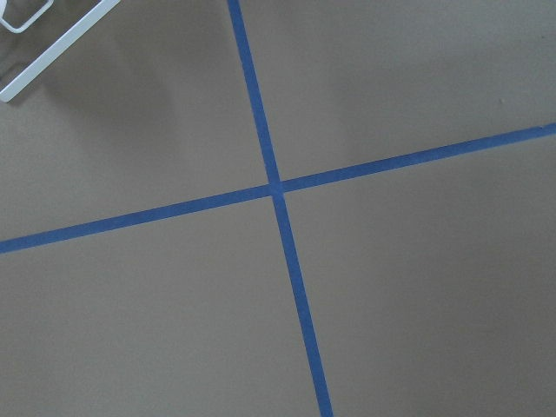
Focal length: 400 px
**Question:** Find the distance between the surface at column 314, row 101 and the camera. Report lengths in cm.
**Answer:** About 34.1cm.

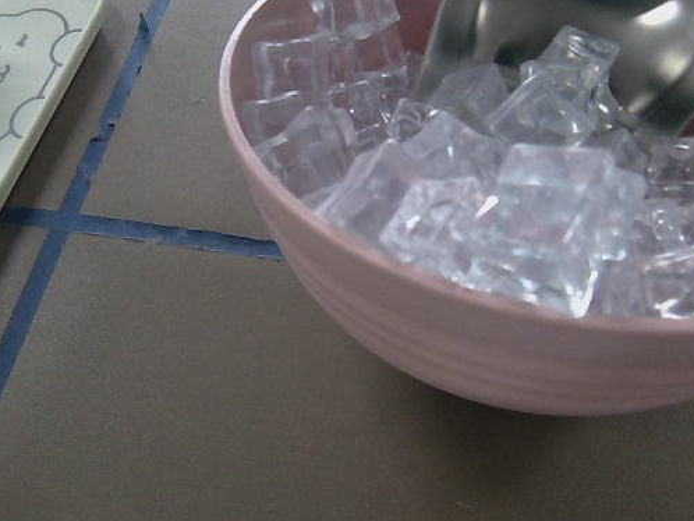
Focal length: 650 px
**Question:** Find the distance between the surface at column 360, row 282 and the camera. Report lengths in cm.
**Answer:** About 15.5cm.

